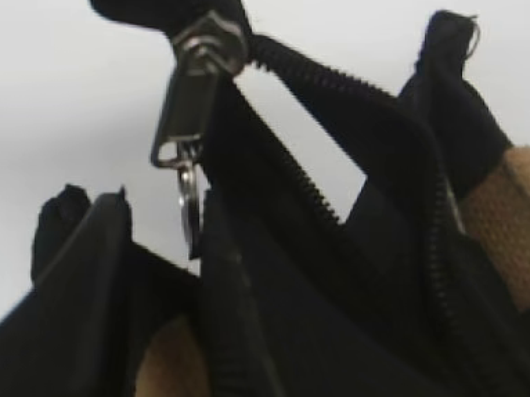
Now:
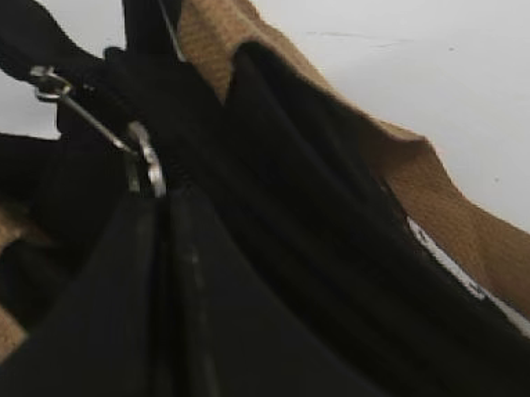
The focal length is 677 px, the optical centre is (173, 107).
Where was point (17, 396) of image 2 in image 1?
on the gripper
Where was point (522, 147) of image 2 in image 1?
out of view
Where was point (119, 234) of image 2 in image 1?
on the gripper
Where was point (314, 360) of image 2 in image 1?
on the gripper
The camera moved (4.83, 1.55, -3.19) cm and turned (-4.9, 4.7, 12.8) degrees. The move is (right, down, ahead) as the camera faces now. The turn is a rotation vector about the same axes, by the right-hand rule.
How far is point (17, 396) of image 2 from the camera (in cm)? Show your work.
In image 1: it moves with the camera, so can't triangulate
Depth ≈ 6.4 cm
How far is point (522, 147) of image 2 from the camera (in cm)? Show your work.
In image 1: out of view, so can't triangulate
Depth ≈ 29.7 cm
